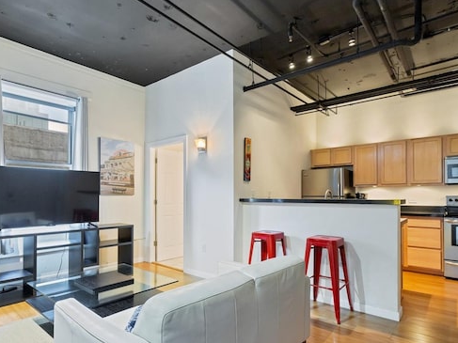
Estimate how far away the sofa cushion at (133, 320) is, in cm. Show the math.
Edges: (140, 305), (127, 331)
Real span ≈ 14.2 cm
Span in pixels = √((140 − 127)² + (331 − 305)²) = 29 px
Focal length ≈ 280 px
Depth = focal length × real span / span in pixels = 280 × 14.2 / 29 = 137.1 cm
